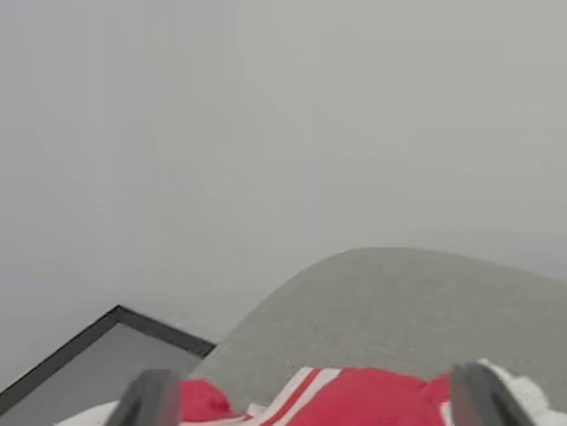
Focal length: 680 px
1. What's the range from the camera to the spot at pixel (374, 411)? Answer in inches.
around 10.4 inches
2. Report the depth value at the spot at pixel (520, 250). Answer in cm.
around 57.4 centimetres
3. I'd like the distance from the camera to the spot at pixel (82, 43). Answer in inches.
around 28.2 inches
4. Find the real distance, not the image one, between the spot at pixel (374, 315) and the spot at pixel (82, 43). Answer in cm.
around 46.4 centimetres
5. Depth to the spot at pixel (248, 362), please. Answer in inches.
around 14.5 inches
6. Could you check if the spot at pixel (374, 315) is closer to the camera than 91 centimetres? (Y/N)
Y
